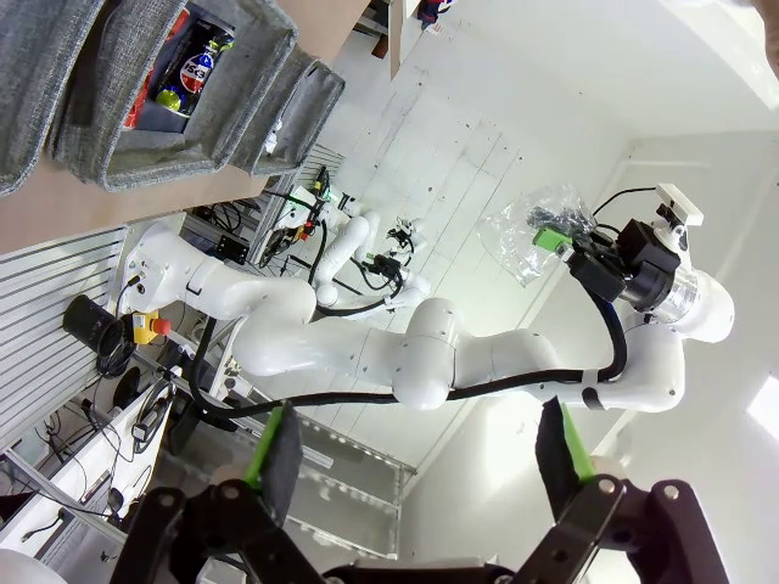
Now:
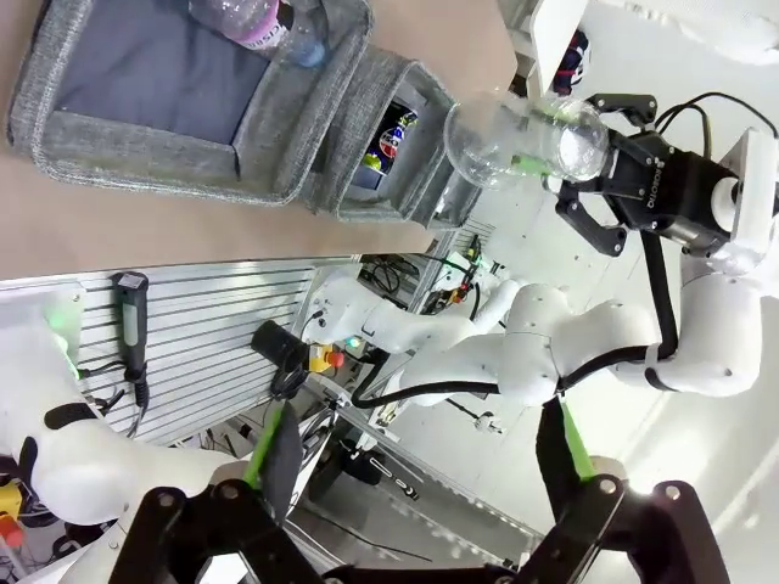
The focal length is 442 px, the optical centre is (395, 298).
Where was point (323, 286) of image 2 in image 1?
[138, 246]
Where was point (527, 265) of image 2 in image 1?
[379, 197]
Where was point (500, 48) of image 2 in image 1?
out of view
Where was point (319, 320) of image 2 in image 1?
[137, 286]
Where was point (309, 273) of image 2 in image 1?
[121, 233]
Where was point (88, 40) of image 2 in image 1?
out of view
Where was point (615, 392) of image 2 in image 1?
[471, 323]
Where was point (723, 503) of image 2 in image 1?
[593, 440]
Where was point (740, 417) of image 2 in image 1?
[605, 354]
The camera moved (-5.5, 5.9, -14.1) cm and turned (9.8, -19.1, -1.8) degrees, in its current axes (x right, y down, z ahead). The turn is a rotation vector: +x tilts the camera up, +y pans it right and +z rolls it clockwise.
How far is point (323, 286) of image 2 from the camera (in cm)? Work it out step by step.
In image 1: (138, 246)
Lens distortion: too large to triangulate
Depth ≈ 107.2 cm
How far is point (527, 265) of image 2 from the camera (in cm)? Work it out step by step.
In image 1: (379, 197)
Lens distortion: small
With the camera's turn undone = (379, 197) rotated by (-9.8, 19.1, 1.8) degrees = (531, 274)
Parallax in y = 274 - 265 = 9 px, too small to triangulate
Depth ≈ 367.6 cm
